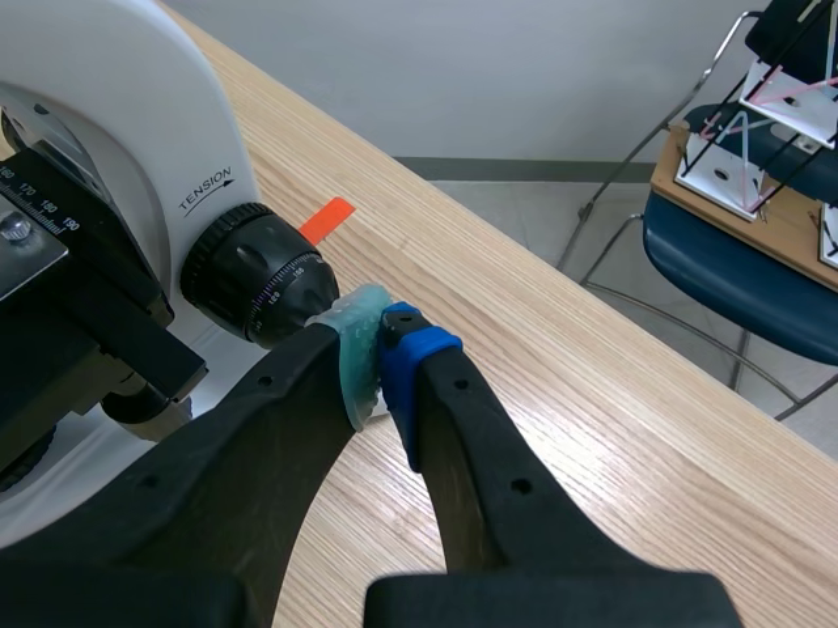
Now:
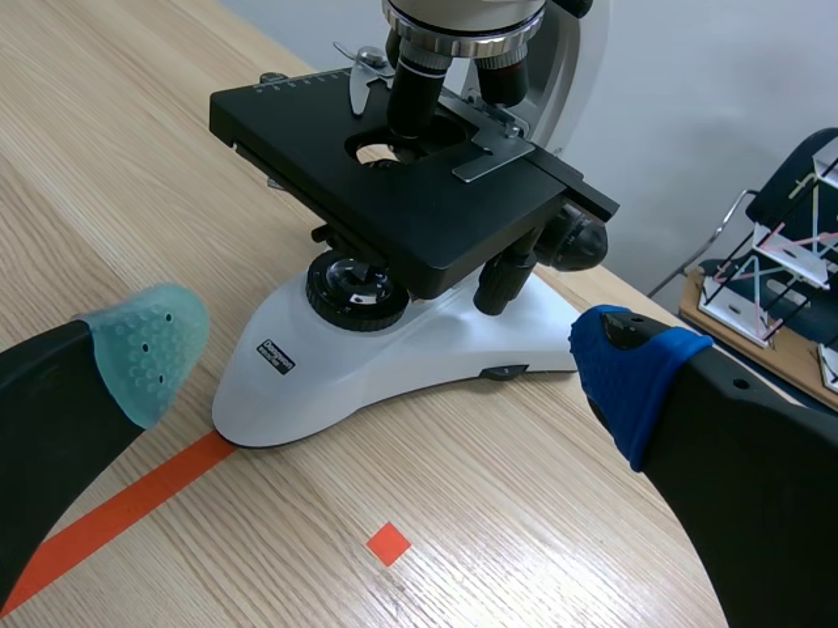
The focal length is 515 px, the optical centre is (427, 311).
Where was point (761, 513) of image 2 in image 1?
on the gripper
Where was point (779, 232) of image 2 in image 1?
[782, 71]
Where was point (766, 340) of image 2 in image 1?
[754, 212]
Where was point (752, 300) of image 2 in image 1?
[742, 161]
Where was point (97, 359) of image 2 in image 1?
on the gripper
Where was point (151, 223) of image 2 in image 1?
out of view
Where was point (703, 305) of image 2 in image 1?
[681, 176]
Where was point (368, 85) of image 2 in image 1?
out of view
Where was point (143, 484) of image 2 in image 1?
out of view
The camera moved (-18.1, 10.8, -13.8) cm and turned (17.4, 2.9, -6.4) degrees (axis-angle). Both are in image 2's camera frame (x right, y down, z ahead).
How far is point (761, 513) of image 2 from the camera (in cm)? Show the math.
Match in image 1: it moves with the camera, so can't triangulate
Depth by eye ≈ 7.0 cm
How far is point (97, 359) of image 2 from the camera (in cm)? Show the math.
Match in image 1: it moves with the camera, so can't triangulate
Depth by eye ≈ 8.7 cm
